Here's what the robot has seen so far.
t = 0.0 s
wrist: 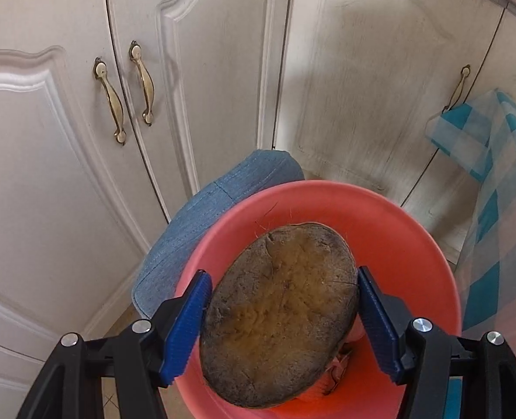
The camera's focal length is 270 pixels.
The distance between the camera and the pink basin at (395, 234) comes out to 21.0cm.
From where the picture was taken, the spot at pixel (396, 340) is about 6.5cm away.
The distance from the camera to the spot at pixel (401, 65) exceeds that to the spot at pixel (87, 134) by 14.0cm.
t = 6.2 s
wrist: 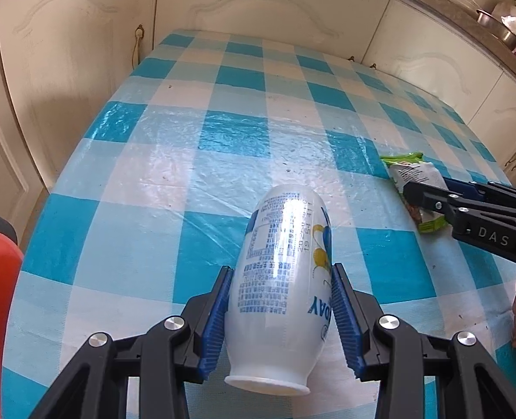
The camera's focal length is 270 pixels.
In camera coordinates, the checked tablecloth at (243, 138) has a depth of 20.5cm.
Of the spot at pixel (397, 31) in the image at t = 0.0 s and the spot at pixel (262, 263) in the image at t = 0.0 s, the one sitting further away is the spot at pixel (397, 31) in the image at t = 0.0 s.
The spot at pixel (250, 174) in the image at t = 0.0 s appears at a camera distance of 26.5cm.
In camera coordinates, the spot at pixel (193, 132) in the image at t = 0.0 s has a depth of 45.7cm.
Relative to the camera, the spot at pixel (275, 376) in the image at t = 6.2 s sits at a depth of 7.1cm.
